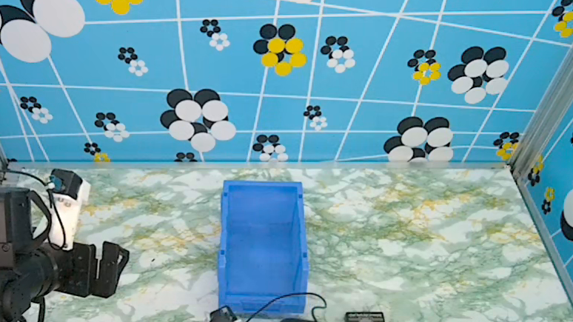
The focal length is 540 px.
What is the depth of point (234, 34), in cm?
102.8
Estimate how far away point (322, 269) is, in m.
1.050
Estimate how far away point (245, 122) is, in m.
1.194
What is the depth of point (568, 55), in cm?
103.7
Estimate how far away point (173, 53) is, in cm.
105.9
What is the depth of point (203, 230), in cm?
111.0
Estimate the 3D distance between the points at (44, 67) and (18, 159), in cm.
27.9
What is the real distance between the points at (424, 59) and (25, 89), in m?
0.799
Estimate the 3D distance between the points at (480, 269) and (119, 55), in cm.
81.3
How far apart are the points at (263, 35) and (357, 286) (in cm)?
50.6
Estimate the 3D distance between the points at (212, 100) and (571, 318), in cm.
79.6
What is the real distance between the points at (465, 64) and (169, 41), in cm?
57.9
